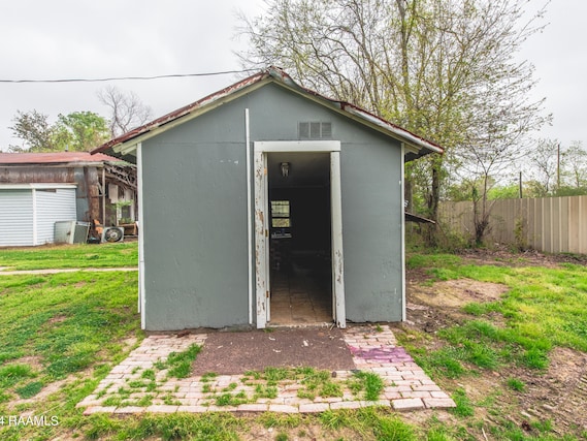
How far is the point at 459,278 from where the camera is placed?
6.35 meters

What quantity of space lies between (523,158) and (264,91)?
8.24m

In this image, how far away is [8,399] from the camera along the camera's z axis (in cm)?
257

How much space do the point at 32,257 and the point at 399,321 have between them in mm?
11759

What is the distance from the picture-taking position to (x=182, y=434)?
205 cm

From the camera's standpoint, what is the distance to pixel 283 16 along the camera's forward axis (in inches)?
340

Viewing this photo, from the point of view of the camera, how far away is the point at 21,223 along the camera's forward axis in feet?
41.0

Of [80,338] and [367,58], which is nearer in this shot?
[80,338]

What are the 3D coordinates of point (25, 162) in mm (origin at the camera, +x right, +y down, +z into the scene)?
(-13078, -2813, 14592)

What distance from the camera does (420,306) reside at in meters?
4.75

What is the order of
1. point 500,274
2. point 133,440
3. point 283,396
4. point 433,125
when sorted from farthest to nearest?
point 433,125 → point 500,274 → point 283,396 → point 133,440

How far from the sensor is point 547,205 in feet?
26.6

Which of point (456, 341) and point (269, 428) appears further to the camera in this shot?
point (456, 341)

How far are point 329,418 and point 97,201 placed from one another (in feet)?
51.8

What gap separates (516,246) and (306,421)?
937cm

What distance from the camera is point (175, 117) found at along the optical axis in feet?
12.2

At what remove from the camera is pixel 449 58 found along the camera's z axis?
7.72 meters

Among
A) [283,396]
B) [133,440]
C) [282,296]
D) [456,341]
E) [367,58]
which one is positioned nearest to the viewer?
[133,440]

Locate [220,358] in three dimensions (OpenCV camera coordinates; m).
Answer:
(-0.78, 1.47, 3.15)

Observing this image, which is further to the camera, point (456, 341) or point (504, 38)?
point (504, 38)

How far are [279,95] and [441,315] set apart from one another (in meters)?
3.90

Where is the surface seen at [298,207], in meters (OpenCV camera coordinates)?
(0.19, -0.48, 10.78)

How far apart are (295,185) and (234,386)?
24.0ft
